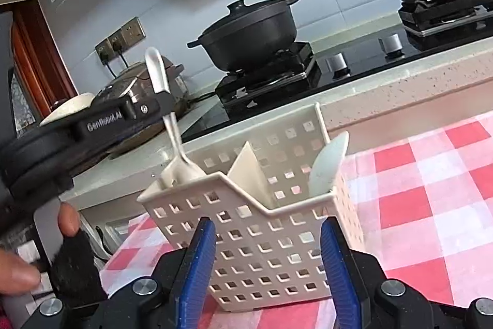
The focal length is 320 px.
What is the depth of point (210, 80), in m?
1.12
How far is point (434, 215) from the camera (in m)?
0.28
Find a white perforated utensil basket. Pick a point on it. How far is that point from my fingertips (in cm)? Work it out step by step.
Where the fingertips would meet: pixel (269, 237), depth ≈ 12.9 cm
White perforated utensil basket: pixel (268, 258), depth ≈ 23.9 cm
Ahead = object depth − fingertip depth = 23.9 − 12.9 = 11.0 cm
Right of the fingertips ≈ 0.0 cm
Down from the fingertips ≈ 4.9 cm
Distance = √(ahead² + right² + down²) = √(11.0² + 0.0² + 4.9²) = 12.0 cm
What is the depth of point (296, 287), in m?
0.25
